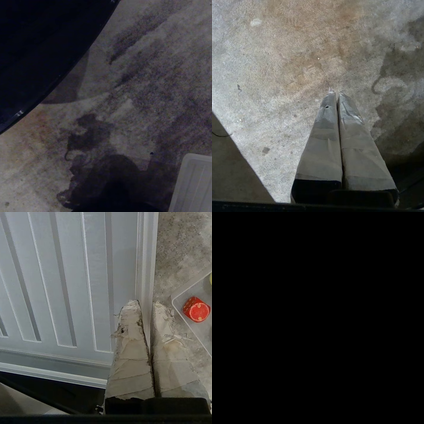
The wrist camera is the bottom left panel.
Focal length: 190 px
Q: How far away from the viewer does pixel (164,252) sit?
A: 43.8 cm
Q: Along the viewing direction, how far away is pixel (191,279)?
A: 43.4 cm
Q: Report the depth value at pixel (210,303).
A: 45.5 cm
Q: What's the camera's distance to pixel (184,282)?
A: 45.1 cm
